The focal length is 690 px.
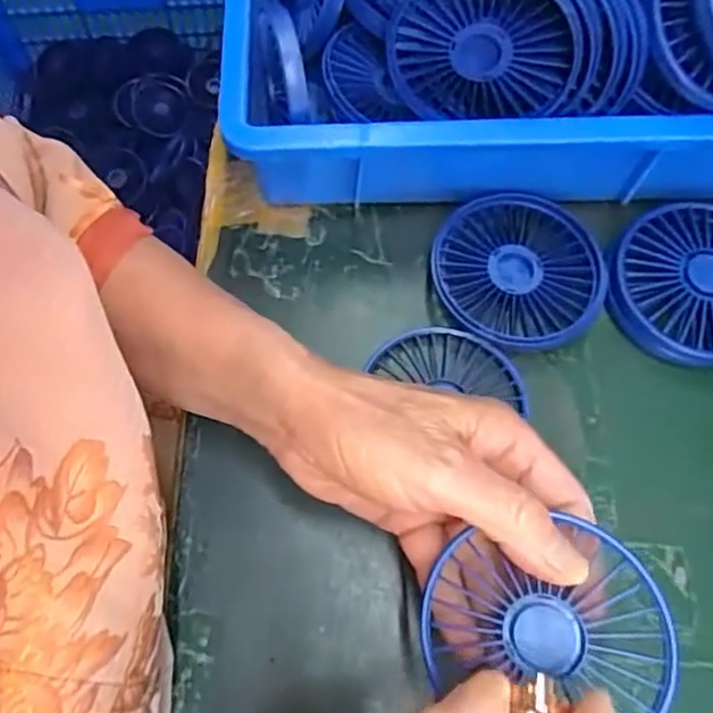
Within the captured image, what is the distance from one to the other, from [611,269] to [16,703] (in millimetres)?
338

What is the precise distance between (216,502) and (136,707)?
0.126m

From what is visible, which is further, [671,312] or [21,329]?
[671,312]

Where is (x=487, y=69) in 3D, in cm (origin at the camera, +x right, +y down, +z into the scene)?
(6.2, -13.9, 33.3)

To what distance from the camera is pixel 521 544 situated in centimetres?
25.7

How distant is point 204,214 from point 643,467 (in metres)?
0.277

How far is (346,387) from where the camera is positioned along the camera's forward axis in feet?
0.888

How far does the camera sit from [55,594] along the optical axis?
22.0 centimetres

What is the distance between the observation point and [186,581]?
1.122ft

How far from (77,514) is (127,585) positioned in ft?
0.097

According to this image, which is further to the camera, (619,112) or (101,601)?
(619,112)

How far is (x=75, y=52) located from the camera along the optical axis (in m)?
1.019

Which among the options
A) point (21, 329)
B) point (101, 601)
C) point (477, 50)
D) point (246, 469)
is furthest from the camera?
point (246, 469)

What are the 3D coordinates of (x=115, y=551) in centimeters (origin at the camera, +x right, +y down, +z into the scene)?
(-8.3, 6.6, 23.5)

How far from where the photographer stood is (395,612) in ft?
1.128

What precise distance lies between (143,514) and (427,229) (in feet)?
0.779

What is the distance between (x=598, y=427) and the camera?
37.3 centimetres

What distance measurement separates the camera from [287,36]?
332 millimetres

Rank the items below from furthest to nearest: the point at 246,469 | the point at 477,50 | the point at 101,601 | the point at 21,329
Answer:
the point at 246,469
the point at 477,50
the point at 101,601
the point at 21,329

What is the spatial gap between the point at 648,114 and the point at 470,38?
0.307ft

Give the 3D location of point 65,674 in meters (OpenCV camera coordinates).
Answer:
(-0.093, 0.100, 0.218)

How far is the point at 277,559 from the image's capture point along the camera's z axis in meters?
0.350
